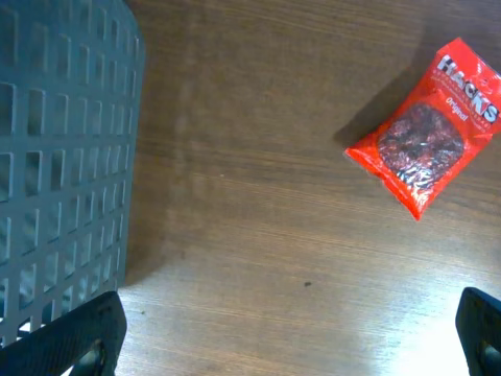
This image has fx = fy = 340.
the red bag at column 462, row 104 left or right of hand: right
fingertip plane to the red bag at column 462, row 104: 282 mm
